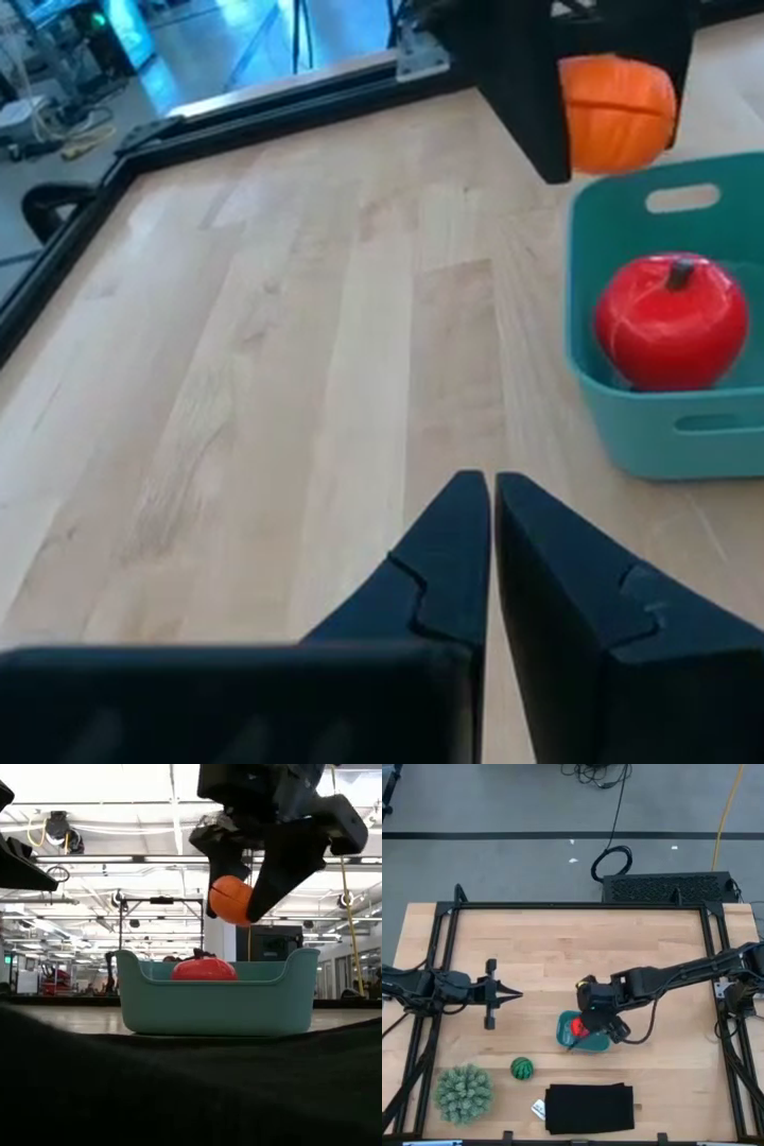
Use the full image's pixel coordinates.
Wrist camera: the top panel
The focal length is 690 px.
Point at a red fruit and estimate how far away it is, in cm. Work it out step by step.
Location: (669, 325)
Edge pixels: (593, 321), (748, 321)
Size in pixels = 748 - 593 = 155 px
Actual size ~ 5.6 cm
Distance from the camera = focal length * actual size / size in pixels = 690 * 5.6 / 155 = 24.9 cm
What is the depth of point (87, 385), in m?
0.420
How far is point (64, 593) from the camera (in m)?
0.303
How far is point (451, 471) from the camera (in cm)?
29.7
